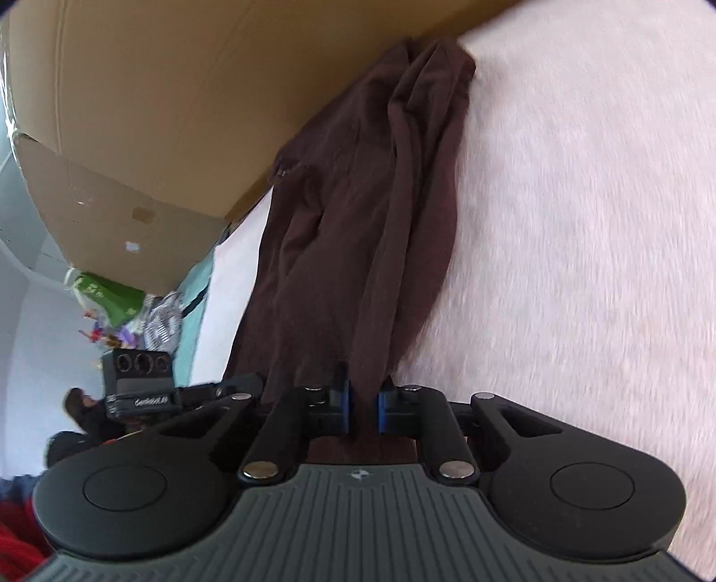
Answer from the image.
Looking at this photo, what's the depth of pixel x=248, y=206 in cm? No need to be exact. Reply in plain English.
The distance from the camera to pixel x=248, y=206 comes out to 48 cm.
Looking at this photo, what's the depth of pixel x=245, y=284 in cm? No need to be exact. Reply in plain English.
The distance from the camera to pixel x=245, y=284 comes out to 39 cm.
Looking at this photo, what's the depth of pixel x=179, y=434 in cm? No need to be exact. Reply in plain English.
The distance from the camera to pixel x=179, y=434 comes out to 7 cm.
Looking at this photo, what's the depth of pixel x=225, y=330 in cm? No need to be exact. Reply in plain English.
The distance from the camera to pixel x=225, y=330 comes out to 40 cm.
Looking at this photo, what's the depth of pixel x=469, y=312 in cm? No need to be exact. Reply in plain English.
The distance from the camera to pixel x=469, y=312 comes out to 14 cm.
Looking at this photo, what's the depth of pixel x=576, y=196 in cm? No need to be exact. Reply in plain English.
The distance from the camera to pixel x=576, y=196 comes out to 11 cm.
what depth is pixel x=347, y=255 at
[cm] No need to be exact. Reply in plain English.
The depth of pixel x=347, y=255 is 19 cm.
